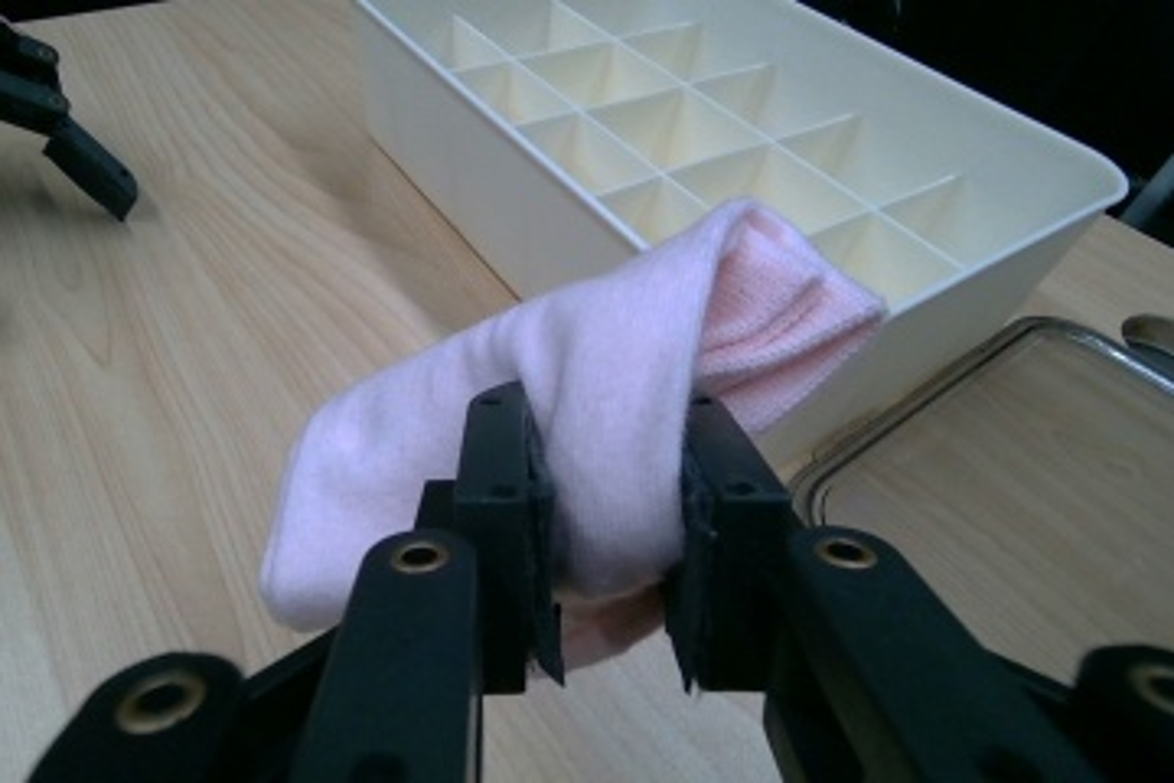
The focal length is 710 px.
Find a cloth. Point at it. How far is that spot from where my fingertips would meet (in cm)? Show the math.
Where the fingertips would meet: at (586, 432), depth ≈ 11.2 cm
Cloth: at (725, 318), depth ≈ 10.4 cm
Ahead = object depth − fingertip depth = 10.4 − 11.2 = -0.8 cm
Right of the fingertips ≈ 2.0 cm
Down from the fingertips ≈ -1.7 cm
Straight-line distance = √(ahead² + right² + down²) = √((-0.8)² + 2.0² + (-1.7)²) = 2.7 cm
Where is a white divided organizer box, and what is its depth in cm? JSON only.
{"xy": [582, 119], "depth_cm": 31.2}
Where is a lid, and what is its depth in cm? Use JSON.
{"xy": [1032, 477], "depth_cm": 25.8}
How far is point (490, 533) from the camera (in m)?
0.07
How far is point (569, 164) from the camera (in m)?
0.33
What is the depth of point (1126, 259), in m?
0.36
